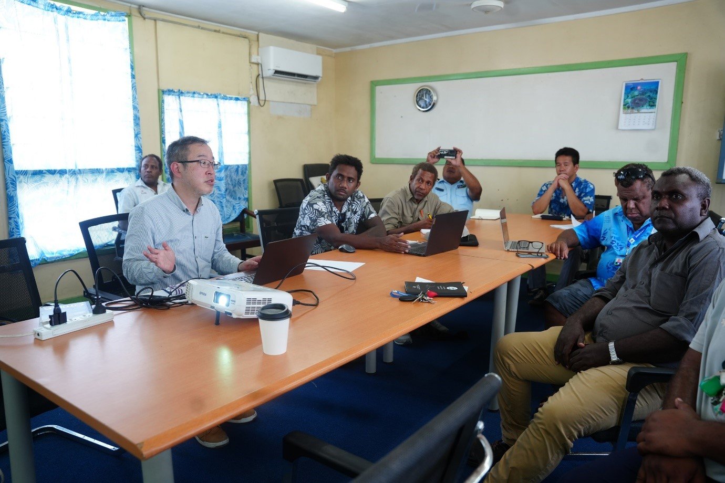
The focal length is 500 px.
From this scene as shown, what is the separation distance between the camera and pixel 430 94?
602 centimetres

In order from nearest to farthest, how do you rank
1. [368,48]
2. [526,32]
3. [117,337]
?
[117,337], [526,32], [368,48]

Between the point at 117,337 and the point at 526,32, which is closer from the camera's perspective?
the point at 117,337

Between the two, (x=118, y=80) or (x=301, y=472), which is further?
(x=118, y=80)

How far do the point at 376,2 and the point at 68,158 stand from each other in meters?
3.06

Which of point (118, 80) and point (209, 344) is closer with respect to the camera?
point (209, 344)

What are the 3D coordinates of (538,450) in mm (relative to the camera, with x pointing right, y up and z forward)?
(576, -684, 1647)

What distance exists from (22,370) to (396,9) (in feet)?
15.0

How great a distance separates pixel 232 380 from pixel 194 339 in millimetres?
325

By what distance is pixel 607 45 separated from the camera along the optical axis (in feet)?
16.0

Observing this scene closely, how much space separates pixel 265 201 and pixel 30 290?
418 centimetres

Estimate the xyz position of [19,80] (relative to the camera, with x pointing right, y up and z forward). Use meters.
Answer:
(-2.70, 1.27, 3.96)

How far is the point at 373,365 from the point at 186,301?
4.62 ft

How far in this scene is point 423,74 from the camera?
19.9 ft

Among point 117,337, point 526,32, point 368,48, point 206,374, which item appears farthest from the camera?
point 368,48

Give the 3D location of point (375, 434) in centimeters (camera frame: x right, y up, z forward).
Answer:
(6, -90, 235)

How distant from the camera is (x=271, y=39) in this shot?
237 inches

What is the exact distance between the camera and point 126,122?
4.72 m

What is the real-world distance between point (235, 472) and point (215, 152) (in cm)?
416

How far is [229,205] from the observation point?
224 inches

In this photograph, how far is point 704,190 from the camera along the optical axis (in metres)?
1.77

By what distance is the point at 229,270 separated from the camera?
247cm

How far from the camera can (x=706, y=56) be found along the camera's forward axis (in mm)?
4426
